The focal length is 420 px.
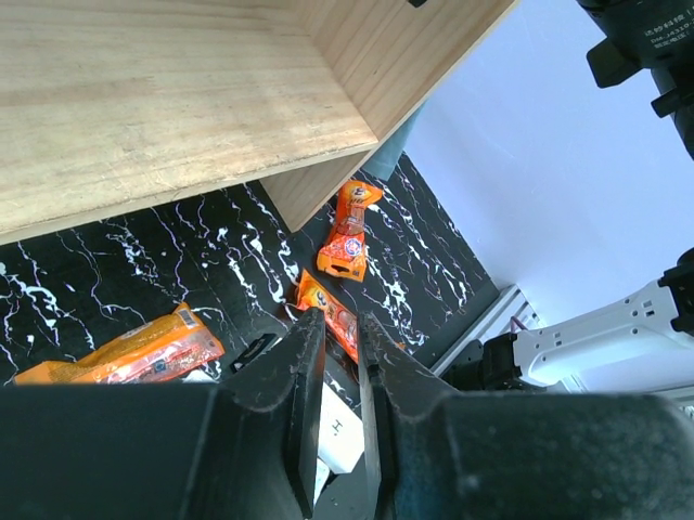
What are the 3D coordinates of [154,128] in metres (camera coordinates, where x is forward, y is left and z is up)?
(0.311, 0.144, 0.100)

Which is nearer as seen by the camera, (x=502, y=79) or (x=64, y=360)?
(x=64, y=360)

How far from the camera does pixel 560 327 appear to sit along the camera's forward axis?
0.504 m

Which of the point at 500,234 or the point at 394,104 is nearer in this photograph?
the point at 394,104

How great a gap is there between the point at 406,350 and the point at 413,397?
58.4 cm

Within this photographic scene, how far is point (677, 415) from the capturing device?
1.31 inches

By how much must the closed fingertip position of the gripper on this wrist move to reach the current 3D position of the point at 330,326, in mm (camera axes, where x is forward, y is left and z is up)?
(402, 22, -62)

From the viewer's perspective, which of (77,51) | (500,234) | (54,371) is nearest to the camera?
(77,51)

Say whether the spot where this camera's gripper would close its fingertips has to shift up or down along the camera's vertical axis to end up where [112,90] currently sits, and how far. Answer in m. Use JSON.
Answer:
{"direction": "up", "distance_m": 0.146}

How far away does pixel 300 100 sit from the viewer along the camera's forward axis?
1.363ft

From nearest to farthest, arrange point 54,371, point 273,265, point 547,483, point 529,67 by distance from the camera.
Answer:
point 547,483
point 54,371
point 273,265
point 529,67

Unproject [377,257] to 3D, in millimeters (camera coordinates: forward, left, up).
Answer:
(695, -48, 11)

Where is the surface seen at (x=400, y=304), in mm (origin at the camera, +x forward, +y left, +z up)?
(679, -83, -66)

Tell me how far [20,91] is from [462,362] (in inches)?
25.06

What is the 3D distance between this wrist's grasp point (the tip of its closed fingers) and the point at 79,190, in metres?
0.212

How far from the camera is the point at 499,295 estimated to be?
861mm

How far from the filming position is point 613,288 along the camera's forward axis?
76.9cm

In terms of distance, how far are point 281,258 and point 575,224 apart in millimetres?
541

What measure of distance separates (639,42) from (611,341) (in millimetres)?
349

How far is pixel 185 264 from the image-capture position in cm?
50.8

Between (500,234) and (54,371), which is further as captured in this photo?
(500,234)

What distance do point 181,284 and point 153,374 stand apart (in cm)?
11.4

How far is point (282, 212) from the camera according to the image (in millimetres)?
618

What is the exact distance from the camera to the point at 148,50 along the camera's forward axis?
33.7 centimetres

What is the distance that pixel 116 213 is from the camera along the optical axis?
28.0 cm

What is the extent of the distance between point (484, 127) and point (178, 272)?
23.99 inches

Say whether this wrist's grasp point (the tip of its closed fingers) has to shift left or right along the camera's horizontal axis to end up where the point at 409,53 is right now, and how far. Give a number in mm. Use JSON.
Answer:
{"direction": "right", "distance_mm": 60}
